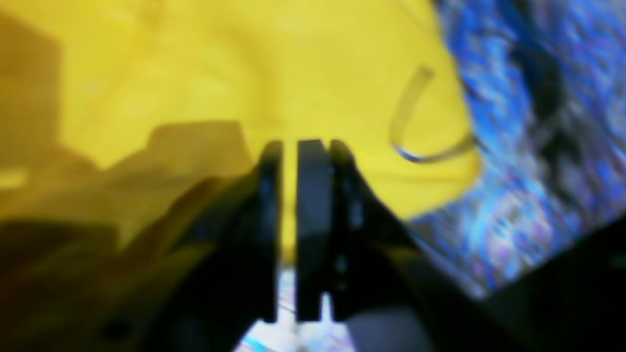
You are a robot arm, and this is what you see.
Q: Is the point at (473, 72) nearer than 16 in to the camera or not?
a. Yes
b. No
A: a.
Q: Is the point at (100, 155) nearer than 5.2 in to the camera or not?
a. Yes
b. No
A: b.
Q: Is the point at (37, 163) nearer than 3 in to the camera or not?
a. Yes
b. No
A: b.
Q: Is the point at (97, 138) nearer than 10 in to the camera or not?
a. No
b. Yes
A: b.
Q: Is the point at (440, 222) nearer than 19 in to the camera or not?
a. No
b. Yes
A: b.
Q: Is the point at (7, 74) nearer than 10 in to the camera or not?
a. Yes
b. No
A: a.
